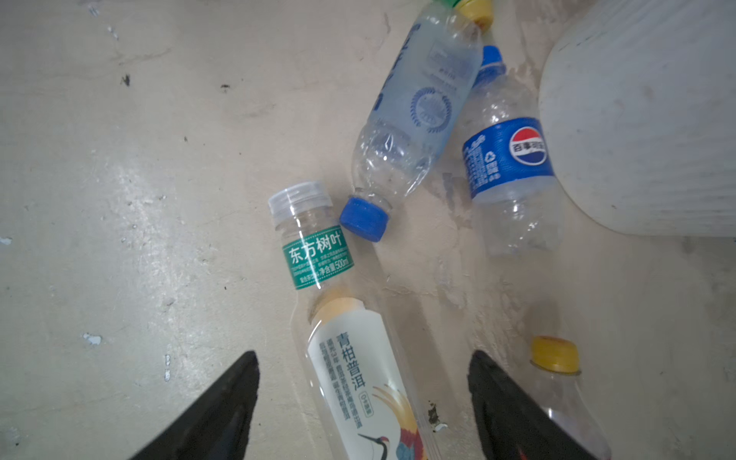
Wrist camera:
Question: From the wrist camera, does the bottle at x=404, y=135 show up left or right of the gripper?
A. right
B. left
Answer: A. right

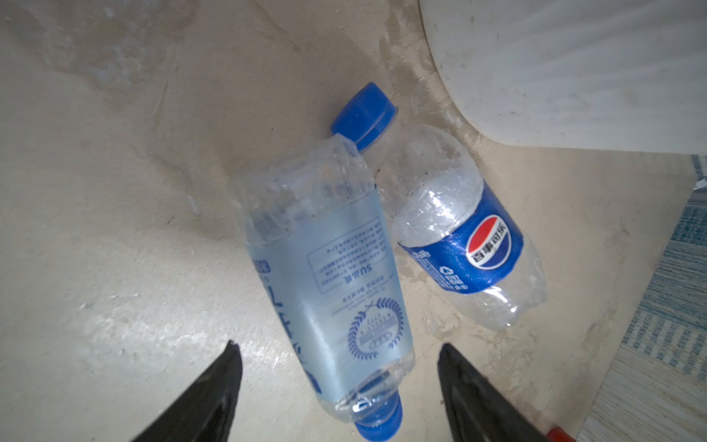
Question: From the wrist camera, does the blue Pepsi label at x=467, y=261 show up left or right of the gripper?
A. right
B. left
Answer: A. right

